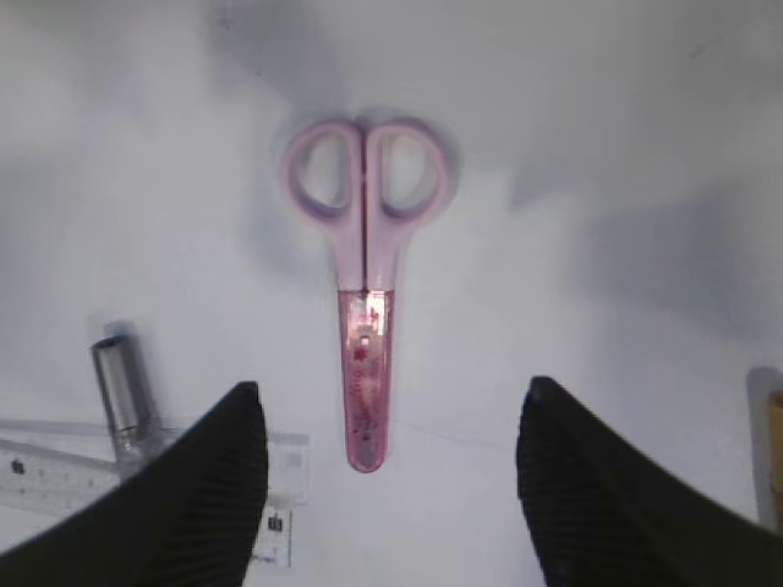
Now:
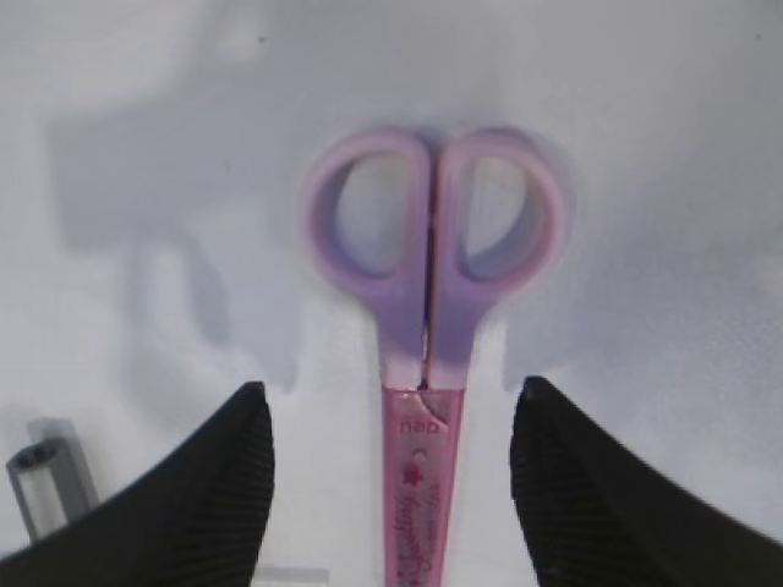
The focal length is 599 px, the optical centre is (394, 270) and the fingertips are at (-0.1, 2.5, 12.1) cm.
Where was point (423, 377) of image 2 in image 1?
[364, 283]
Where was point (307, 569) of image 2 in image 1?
[296, 434]
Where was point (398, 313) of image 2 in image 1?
[346, 240]
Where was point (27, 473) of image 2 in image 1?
[104, 352]
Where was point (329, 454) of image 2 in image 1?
[305, 343]
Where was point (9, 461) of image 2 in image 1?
[92, 345]
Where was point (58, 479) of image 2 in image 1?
[124, 359]
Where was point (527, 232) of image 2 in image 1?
[427, 184]
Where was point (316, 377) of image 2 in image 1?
[289, 283]
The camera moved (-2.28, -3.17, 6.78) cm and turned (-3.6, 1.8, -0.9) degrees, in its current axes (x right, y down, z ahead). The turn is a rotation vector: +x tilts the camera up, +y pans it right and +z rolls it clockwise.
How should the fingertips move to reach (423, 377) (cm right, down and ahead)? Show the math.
Match in image 1: (364, 283)
Lens distortion: small
Corrected for the turn = (364, 283) rotated by (3.6, -1.8, 0.9) degrees = (345, 245)
Disparity in y = 245 − 377 = -132 px
Pixels from centre = 245 − 270 = -25 px
Depth = (focal length × move down − pixels from centre × move ahead) / disparity = (599 × (-3.17) − (-25) × 6.78) / (-132) = (-1898.83 − (-169.5)) / (-132) = -1729.33 / (-132) = 13.1 cm
Right of the camera = (x − centre x) × depth / focal length = (423 − 394) × 13.1 / 599 = 0.6 cm
Down from the camera = (y − centre y) × depth / focal length = (377 − 270) × 13.1 / 599 = 2.3 cm
Offset = (right, down, depth) − fingertips = (0.6, 2.3, 13.1) − (-0.1, 2.5, 12.1) = (0.7, -0.2, 1.0) cm
Between the fingers? maybe
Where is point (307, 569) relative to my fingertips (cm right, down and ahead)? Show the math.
Match in image 1: (296, 434)
Lens distortion: small
Corrected for the turn = (296, 434) rotated by (3.6, -1.8, 0.9) degrees = (276, 393)
Disparity in y = 393 − 569 = -176 px
Pixels from centre = 393 − 270 = 123 px
Depth = (focal length × move down − pixels from centre × move ahead) / disparity = (599 × (-3.17) − 123 × 6.78) / (-176) = (-1898.83 − 833.94) / (-176) = -2732.77 / (-176) = 15.5 cm
Right of the camera = (x − centre x) × depth / focal length = (307 − 394) × 15.5 / 599 = -2.3 cm
Down from the camera = (y − centre y) × depth / focal length = (569 − 270) × 15.5 / 599 = 7.7 cm
Offset = (right, down, depth) − fingertips = (-2.3, 7.7, 15.5) − (-0.1, 2.5, 12.1) = (-2.2, 5.2, 3.4) cm
Between the fingers? no
